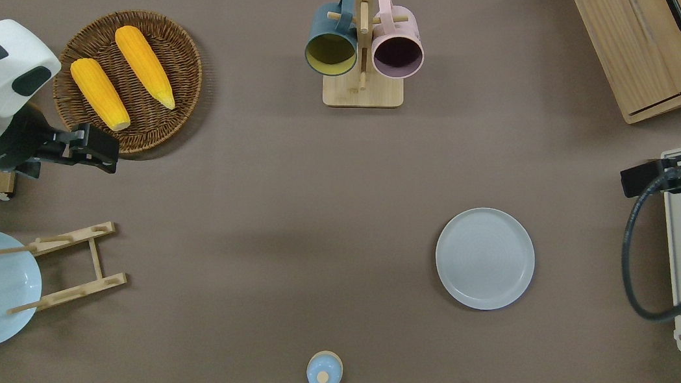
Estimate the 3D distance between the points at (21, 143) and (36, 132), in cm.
1.9
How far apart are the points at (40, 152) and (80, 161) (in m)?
0.037
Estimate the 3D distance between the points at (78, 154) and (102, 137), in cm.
3.7
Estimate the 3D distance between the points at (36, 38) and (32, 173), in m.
0.218
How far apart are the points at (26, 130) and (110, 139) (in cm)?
8.7
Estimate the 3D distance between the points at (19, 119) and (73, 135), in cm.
5.6
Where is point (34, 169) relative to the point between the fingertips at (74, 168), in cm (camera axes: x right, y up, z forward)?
-4.1, -0.1, -1.1
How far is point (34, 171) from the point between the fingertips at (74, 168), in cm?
4.3
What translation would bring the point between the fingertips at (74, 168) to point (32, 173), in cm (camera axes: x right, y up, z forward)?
-4.1, -0.6, -1.4
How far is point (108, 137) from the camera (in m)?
0.500
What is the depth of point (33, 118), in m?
0.431
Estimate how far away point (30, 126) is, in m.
0.424
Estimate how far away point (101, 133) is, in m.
0.489
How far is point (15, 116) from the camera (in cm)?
40.7
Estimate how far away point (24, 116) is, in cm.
41.7
